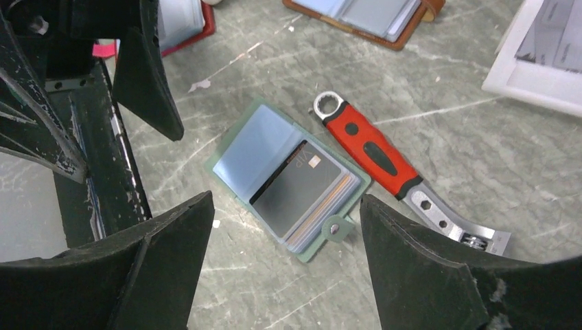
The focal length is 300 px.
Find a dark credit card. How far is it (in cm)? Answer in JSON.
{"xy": [300, 187], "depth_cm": 28.6}
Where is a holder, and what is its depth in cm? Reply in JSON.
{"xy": [286, 203], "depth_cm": 28.6}
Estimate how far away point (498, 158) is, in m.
0.262
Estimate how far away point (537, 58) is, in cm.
26.3
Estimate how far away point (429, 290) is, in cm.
7.1
